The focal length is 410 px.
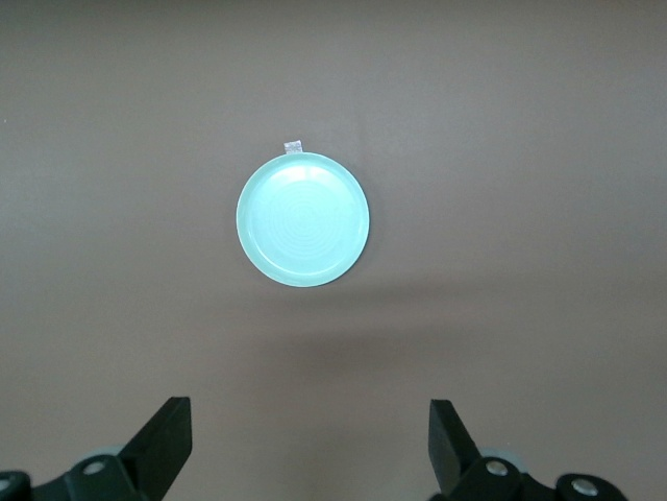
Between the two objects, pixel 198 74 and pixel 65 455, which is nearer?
pixel 198 74

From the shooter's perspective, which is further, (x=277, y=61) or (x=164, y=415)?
(x=277, y=61)

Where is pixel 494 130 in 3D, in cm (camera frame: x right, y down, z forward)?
(21.2, -16.7, 54.0)

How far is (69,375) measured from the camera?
626 millimetres

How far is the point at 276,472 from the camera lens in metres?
0.621

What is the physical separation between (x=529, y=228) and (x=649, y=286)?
0.183 meters

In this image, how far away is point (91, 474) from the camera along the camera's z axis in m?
0.100

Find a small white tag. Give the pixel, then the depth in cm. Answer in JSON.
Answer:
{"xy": [294, 144], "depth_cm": 56.1}

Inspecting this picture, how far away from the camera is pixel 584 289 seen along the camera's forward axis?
55.6cm

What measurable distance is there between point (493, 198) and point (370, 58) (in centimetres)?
25.2

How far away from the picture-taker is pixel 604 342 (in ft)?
1.847

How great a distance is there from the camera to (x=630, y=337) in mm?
560

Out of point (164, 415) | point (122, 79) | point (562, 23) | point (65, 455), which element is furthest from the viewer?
point (65, 455)

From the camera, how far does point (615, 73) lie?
52.1 centimetres

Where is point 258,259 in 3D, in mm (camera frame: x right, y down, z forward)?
(-111, 6, 575)

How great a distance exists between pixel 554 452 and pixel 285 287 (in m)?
0.463

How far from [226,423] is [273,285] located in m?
0.229

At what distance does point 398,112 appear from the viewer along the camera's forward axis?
54.6 centimetres
